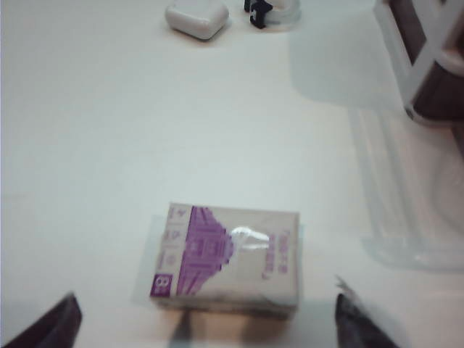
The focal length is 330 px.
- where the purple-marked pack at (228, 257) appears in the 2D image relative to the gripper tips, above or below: above
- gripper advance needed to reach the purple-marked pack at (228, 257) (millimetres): 64
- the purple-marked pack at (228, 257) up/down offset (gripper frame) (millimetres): 41 down
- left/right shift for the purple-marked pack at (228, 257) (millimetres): 4 right
